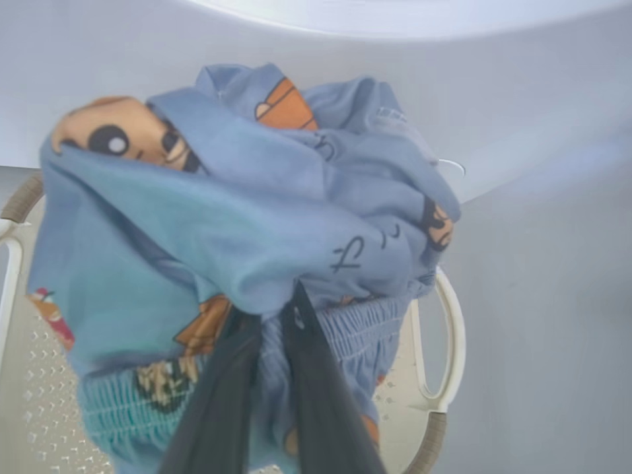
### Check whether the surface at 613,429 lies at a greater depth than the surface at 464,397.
Yep

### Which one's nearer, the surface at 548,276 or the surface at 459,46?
surface at 459,46

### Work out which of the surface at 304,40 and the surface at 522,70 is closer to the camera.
surface at 304,40

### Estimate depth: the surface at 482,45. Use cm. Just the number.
17.8

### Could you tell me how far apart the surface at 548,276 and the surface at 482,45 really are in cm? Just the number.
46.7

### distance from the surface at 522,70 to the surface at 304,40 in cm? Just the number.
13.7

